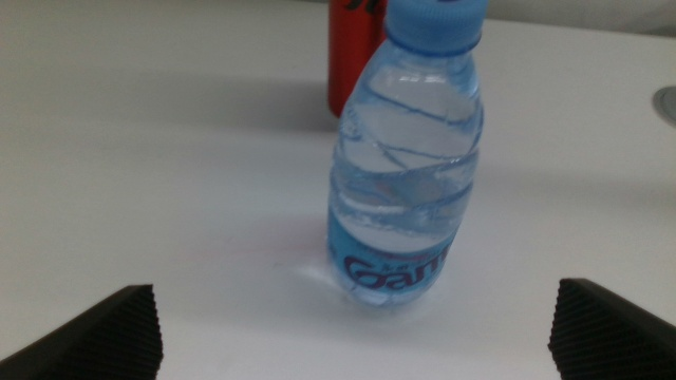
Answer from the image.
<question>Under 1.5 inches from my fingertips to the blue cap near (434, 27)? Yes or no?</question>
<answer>no</answer>
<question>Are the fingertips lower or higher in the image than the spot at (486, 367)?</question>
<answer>higher</answer>
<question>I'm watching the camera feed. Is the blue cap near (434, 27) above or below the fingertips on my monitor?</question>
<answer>above</answer>
